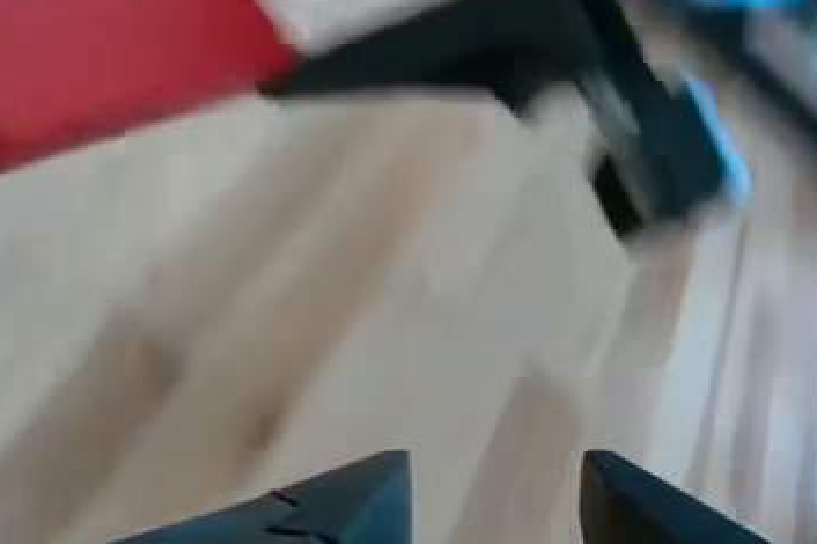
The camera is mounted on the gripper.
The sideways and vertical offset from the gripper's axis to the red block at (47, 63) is 7.9cm left and 5.9cm up.
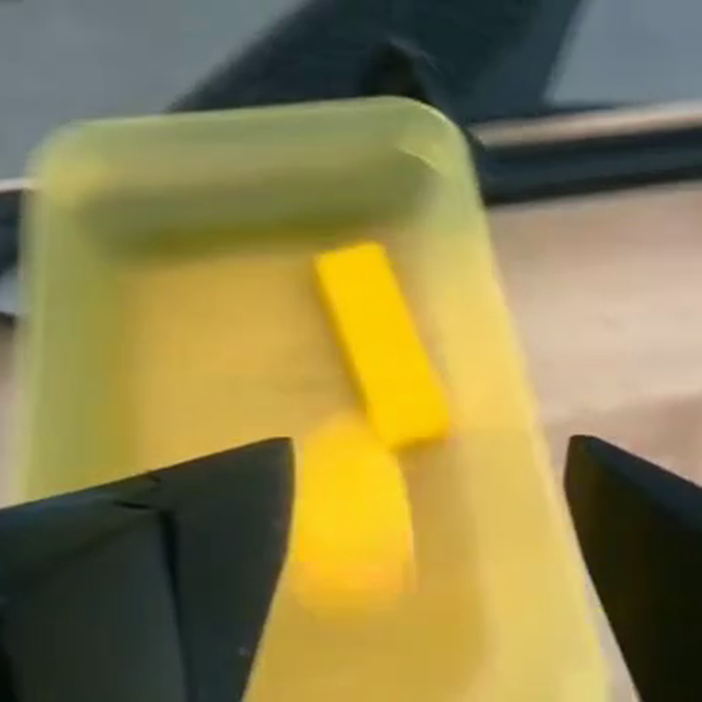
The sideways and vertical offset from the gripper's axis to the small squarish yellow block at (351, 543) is 1.7cm left and 7.4cm down.
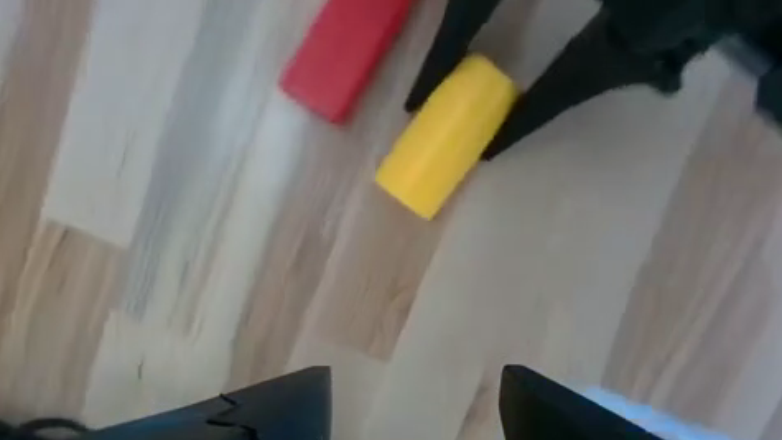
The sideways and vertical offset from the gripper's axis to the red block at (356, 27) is 1.5cm left and 8.5cm up.
